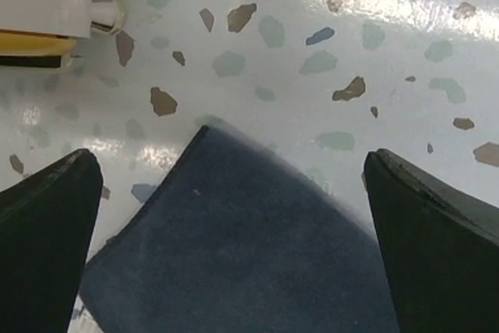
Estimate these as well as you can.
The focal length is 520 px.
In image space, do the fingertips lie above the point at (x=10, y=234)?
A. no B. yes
B.
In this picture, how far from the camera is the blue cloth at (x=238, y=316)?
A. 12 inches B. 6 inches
A.
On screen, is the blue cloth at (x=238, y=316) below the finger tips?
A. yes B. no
A.
